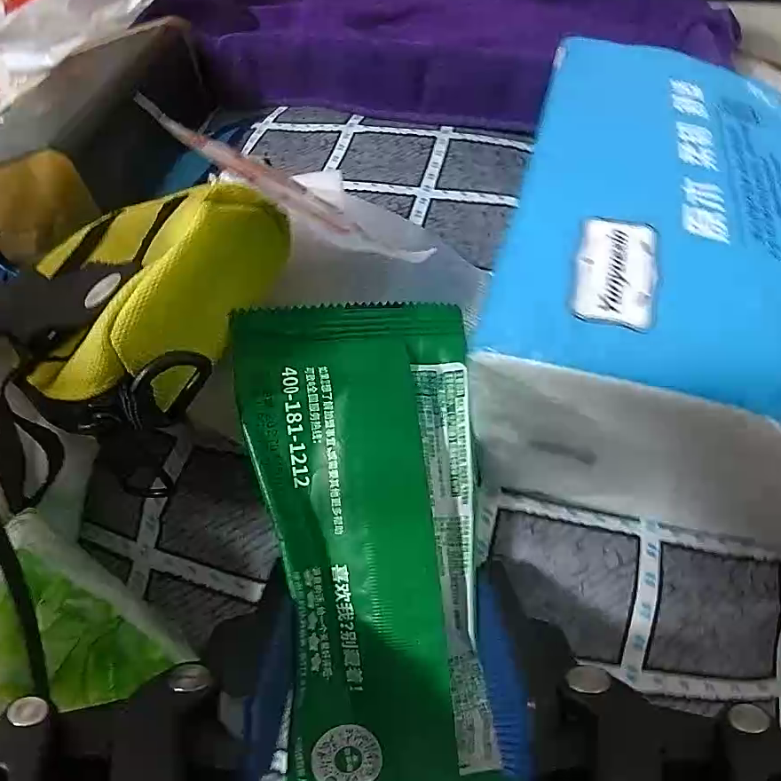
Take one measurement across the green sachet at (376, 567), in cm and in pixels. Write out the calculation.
Actual size ≈ 3.9 cm
Edge pixels: (287, 579), (472, 556)
Apparent size = √((472 − 287)² + (579 − 556)²) = 186 px
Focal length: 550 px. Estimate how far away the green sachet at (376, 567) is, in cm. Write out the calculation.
Distance = focal length × actual size ÷ apparent size = 550 × 3.9 ÷ 186 = 11.5 cm
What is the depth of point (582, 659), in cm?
11.3
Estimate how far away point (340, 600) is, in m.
0.107
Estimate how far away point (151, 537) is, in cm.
13.6
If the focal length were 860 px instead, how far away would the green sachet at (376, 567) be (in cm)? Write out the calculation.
Distance = focal length × actual size ÷ apparent size = 860 × 3.9 ÷ 186 = 18.0 cm
